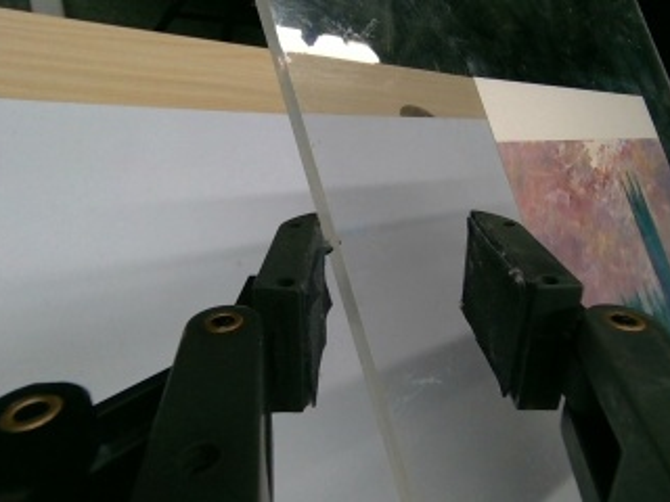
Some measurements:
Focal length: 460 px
From the viewpoint of this photo, the spot at pixel (51, 348) is 0.178 m away.
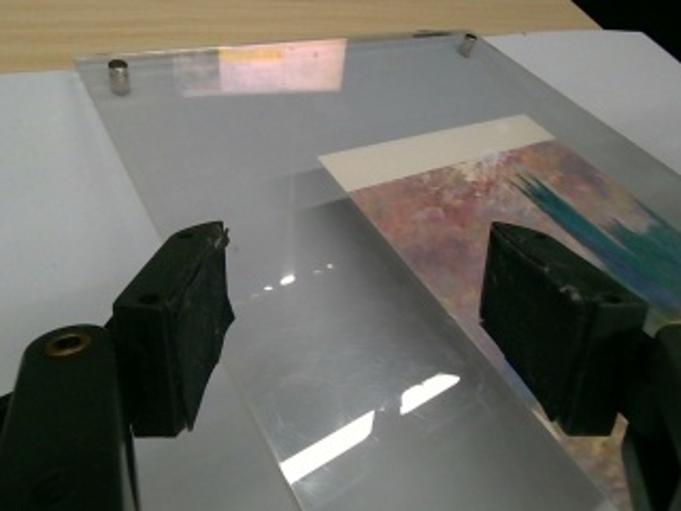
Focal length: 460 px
From the viewpoint of this photo, the spot at pixel (430, 116) is 0.262 m away.
